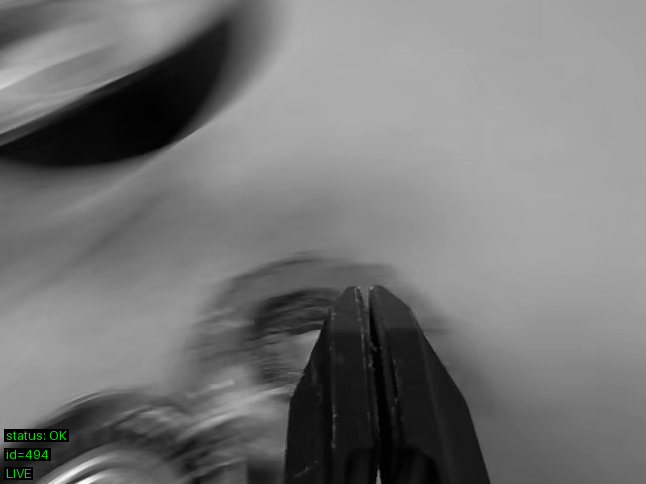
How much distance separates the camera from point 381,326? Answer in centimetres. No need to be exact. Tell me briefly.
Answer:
About 8 cm.
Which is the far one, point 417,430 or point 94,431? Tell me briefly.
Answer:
Point 94,431 is farther.
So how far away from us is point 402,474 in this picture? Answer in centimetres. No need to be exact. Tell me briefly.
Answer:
Roughly 6 cm.
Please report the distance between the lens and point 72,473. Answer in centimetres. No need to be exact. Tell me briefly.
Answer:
Point 72,473 sits about 12 cm away.
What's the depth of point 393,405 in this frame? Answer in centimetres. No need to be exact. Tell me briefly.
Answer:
Point 393,405 sits about 7 cm away.
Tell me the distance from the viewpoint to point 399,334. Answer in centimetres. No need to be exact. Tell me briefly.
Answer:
Depth: 8 cm.
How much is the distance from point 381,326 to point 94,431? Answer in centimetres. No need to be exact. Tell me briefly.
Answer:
They're about 10 cm apart.
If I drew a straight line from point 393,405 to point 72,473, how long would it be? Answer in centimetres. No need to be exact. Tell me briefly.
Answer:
~10 cm
